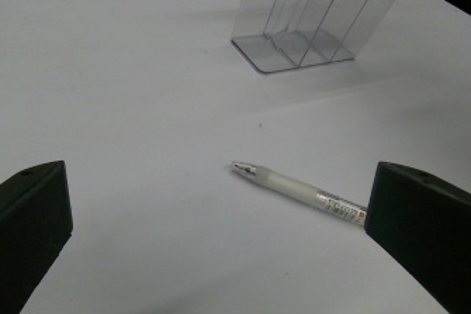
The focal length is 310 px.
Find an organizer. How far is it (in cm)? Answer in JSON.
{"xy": [294, 34], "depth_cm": 27.3}
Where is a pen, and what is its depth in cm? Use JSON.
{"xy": [291, 187], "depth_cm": 19.1}
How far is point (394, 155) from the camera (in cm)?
23.7
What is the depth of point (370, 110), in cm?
26.9
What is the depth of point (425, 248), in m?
0.075
